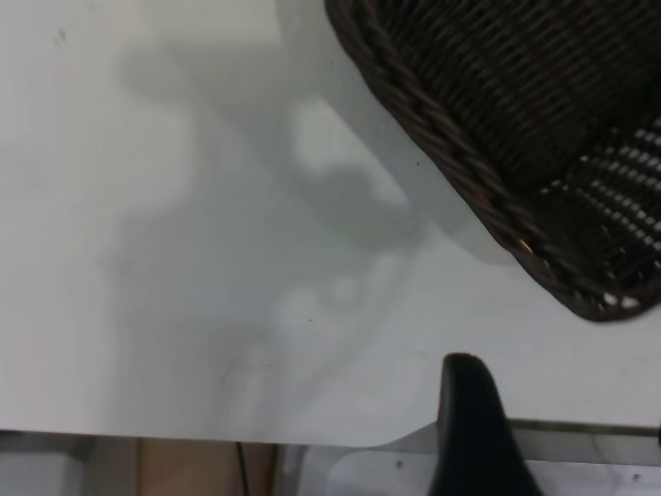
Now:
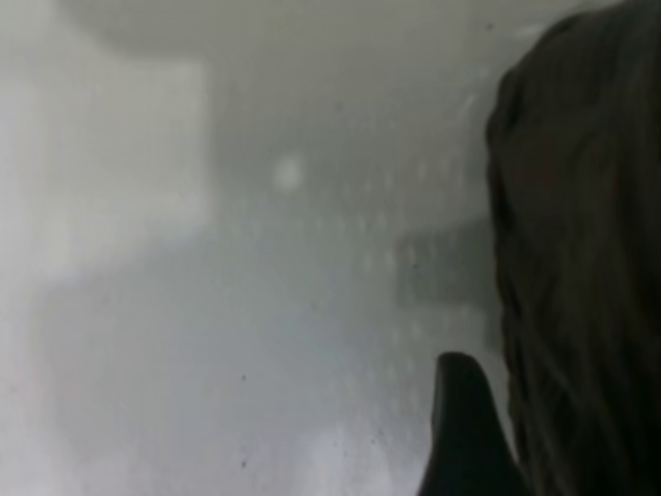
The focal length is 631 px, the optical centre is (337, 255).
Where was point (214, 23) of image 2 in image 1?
out of view
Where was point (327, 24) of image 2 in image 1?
out of view
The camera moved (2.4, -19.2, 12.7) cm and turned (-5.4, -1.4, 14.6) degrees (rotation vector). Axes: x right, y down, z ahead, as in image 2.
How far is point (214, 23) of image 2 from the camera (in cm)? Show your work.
Same point in image 1: out of view, so can't triangulate
Depth by eye ≈ 16.2 cm
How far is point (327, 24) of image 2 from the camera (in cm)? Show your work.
Same point in image 1: out of view, so can't triangulate
Depth by eye ≈ 16.6 cm
